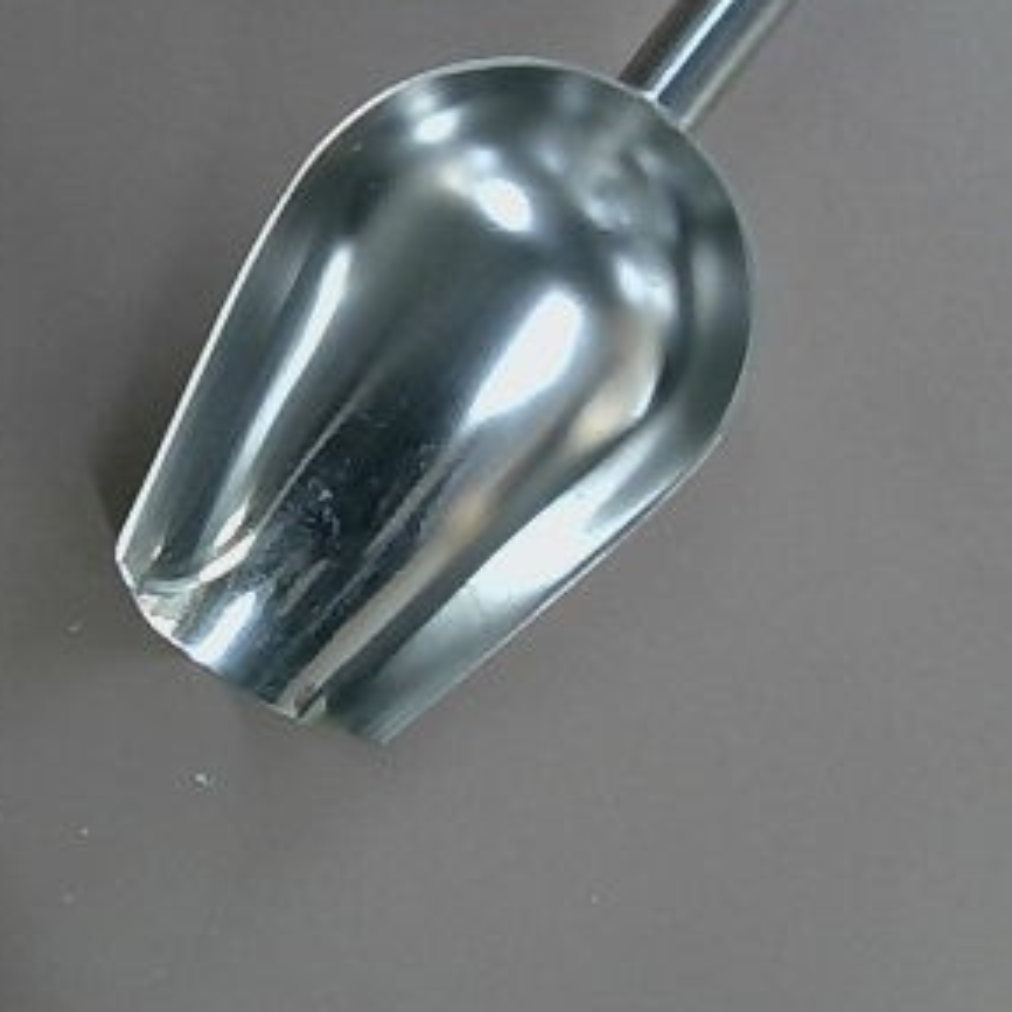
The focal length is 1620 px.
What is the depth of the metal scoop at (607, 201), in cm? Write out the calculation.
Physical span: about 7.6 cm
Endpoints: (478, 60), (745, 352)
Span in pixels = sqrt((745 - 478)^2 + (352 - 60)^2) = 396 px
Depth = focal length * physical span / span in pixels = 1620 * 7.6 / 396 = 31.1 cm
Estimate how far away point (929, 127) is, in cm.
35.8
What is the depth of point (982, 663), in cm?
37.0
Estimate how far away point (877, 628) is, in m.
0.367
